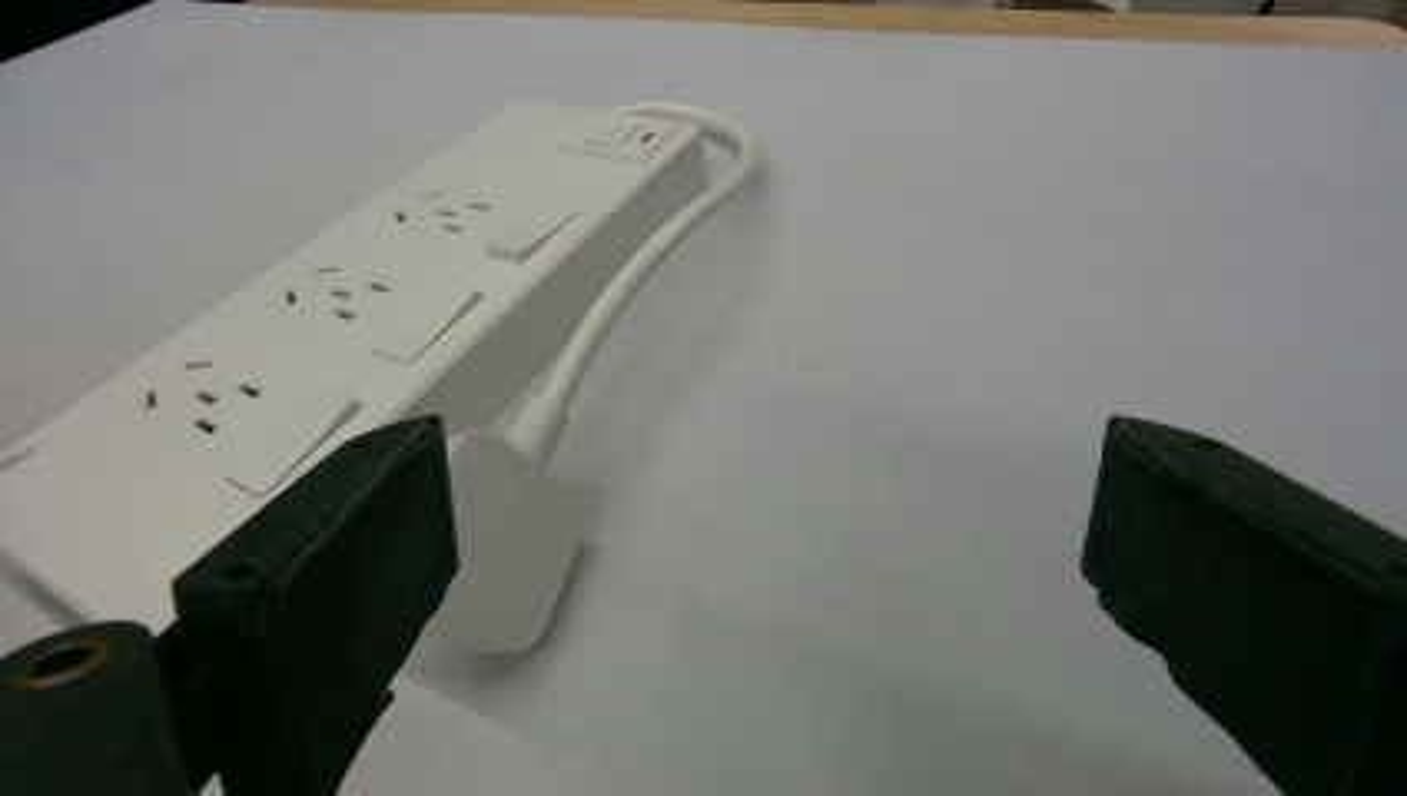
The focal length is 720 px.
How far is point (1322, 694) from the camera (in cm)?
6.3
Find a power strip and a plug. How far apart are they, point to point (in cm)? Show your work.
Power strip: pixel (413, 316), depth ≈ 19.0 cm
Plug: pixel (516, 512), depth ≈ 13.9 cm
Difference across the image ≈ 5.9 cm
Depth difference = 19.0 - 13.9 = 5.1 cm
Straight-line distance = √(difference across the image² + depth difference²) = √(5.9² + 5.1²) = 7.8 cm
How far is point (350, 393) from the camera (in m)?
0.172
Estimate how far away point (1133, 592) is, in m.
0.084
